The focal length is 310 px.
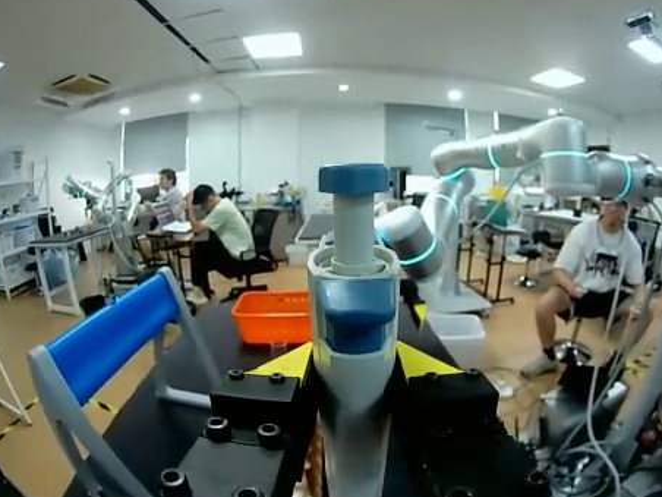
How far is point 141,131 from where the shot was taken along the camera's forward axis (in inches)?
202.61

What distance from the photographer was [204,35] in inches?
91.74

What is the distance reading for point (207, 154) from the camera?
5.309 meters

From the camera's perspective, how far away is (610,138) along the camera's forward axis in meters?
4.165

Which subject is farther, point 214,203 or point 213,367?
point 214,203

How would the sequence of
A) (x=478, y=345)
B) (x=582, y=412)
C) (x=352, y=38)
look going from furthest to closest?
(x=352, y=38) → (x=478, y=345) → (x=582, y=412)

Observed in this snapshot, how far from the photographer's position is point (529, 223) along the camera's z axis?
385.7 centimetres

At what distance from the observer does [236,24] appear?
7.269 ft

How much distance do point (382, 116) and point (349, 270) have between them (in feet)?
18.977

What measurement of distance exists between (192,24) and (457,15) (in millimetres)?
2387

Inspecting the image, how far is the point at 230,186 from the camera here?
5463 millimetres

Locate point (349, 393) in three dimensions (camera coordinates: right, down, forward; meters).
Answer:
(0.005, 0.044, 0.087)

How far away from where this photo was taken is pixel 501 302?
2647mm

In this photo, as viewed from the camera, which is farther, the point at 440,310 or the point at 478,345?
the point at 440,310

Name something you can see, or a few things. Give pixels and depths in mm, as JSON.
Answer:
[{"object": "pipette", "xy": [352, 348], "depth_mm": 82}]

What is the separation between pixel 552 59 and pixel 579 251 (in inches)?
105.74

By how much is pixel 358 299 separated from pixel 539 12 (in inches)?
118.54

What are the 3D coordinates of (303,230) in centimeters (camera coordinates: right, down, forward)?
(-20.3, -13.0, 232.9)
